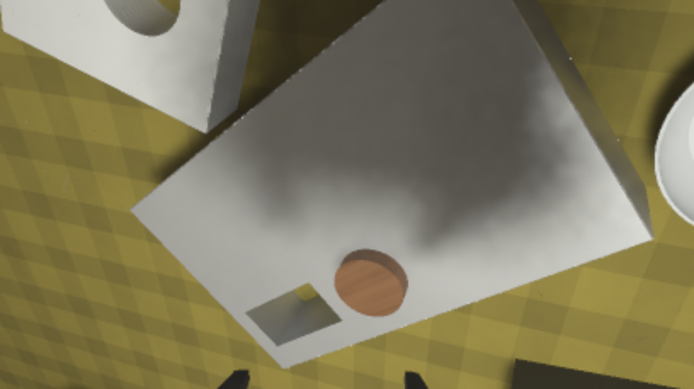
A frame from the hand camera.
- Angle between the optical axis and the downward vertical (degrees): 37 deg
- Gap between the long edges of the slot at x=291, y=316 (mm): 24 millimetres
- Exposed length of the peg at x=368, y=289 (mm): 7 millimetres
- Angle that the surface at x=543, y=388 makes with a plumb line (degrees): 0 deg
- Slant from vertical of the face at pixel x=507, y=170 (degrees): 90 deg
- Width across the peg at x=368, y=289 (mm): 29 millimetres
